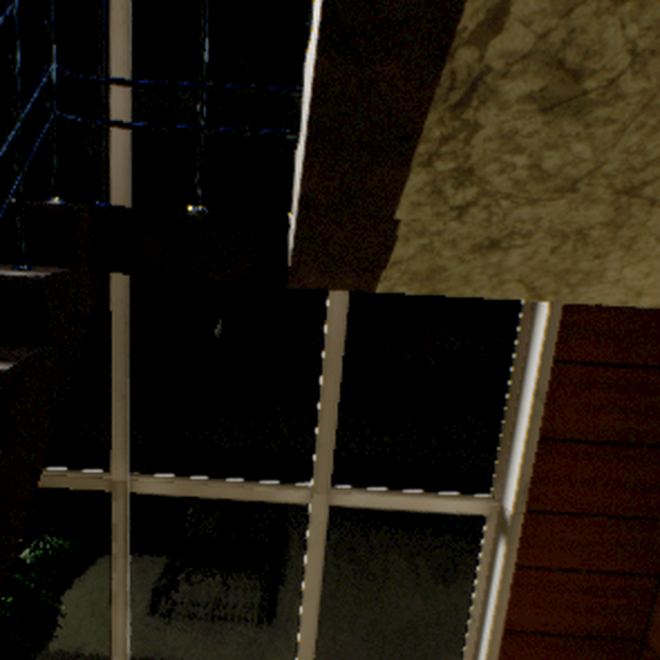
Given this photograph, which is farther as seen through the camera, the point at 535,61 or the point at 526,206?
the point at 526,206

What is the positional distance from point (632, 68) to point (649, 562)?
4.36 metres

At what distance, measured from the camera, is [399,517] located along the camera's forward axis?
4917 mm

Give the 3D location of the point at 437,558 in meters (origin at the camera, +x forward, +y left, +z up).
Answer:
(4.98, -0.74, -1.64)

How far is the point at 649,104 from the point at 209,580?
4.29 metres

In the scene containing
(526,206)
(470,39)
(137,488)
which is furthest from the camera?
(137,488)

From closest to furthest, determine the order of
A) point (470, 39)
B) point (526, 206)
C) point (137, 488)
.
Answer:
point (470, 39) < point (526, 206) < point (137, 488)

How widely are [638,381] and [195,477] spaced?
9.49 feet

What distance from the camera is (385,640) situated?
5.04 m

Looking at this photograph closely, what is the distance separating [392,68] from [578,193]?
1.88 feet

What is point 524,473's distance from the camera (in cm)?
473

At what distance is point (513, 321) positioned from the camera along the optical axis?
15.7ft

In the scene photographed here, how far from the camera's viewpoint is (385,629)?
5028 millimetres

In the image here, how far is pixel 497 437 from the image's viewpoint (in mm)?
4897

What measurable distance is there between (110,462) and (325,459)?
4.83ft

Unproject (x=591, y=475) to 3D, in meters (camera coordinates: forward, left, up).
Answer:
(4.79, -1.67, -0.99)

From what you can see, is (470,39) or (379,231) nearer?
(470,39)

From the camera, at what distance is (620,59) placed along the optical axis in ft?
4.57

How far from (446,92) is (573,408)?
144 inches

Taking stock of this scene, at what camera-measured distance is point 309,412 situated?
4.77 metres

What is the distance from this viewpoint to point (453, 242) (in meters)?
1.91

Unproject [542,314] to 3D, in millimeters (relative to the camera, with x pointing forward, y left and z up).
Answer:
(4663, -1268, 42)
